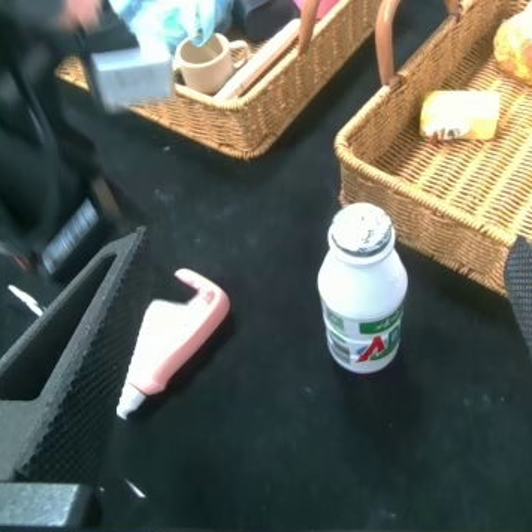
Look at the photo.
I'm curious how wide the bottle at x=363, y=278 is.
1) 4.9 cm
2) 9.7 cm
1
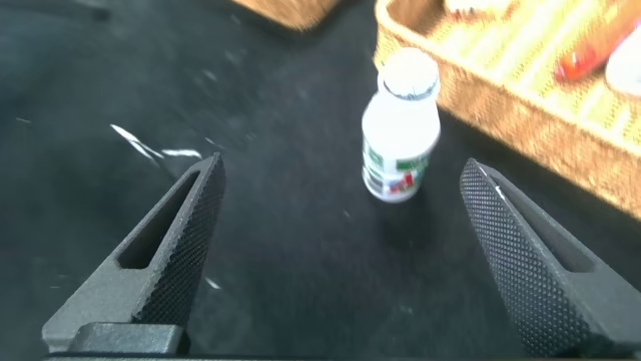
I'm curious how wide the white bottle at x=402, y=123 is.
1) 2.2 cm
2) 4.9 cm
2
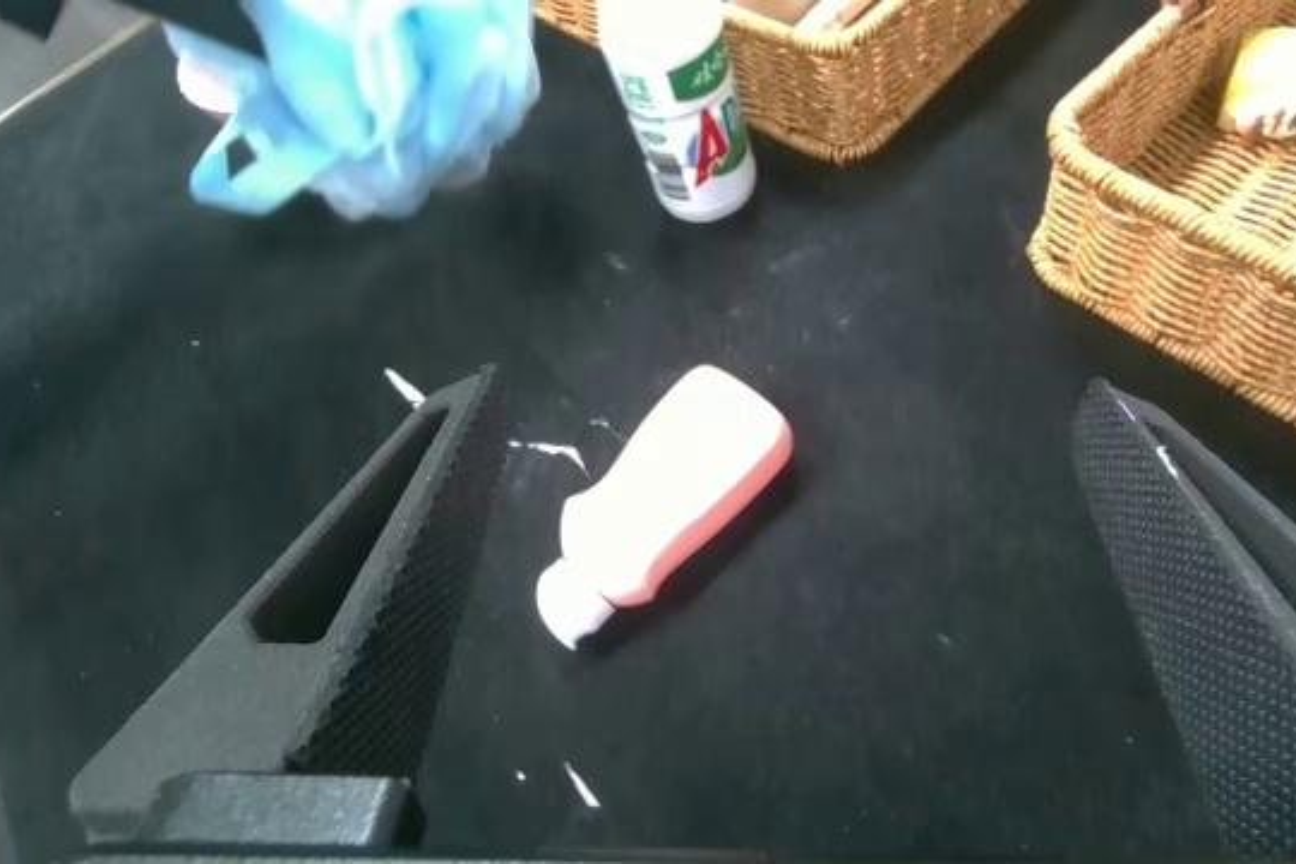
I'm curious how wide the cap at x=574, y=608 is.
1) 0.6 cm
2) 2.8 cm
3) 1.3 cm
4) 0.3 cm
2
